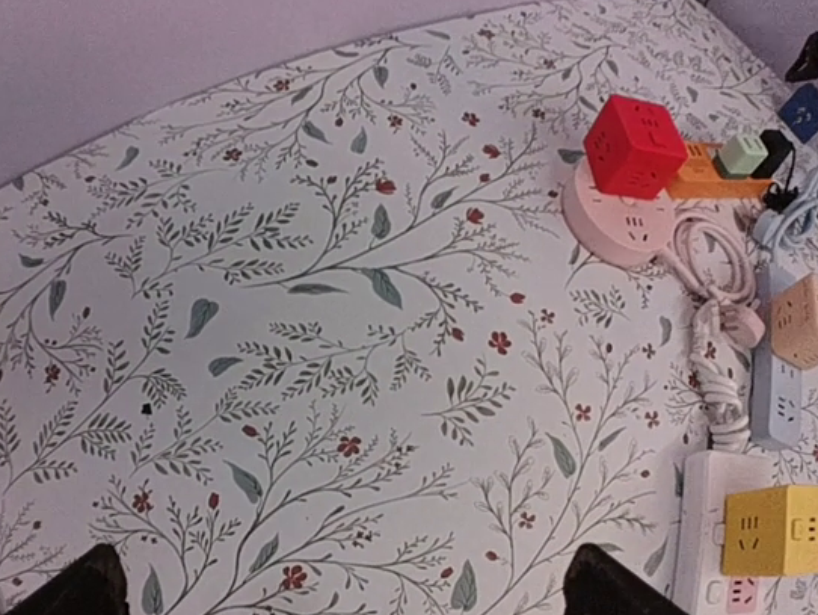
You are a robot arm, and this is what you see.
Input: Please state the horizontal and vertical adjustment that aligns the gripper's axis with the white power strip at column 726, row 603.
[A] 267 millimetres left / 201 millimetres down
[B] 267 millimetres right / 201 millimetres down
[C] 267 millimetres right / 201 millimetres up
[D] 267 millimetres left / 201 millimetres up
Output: B
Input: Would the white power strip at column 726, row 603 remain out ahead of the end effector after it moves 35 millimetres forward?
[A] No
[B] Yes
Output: B
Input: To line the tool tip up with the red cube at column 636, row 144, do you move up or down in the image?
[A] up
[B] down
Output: A
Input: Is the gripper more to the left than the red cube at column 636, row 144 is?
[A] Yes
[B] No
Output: A
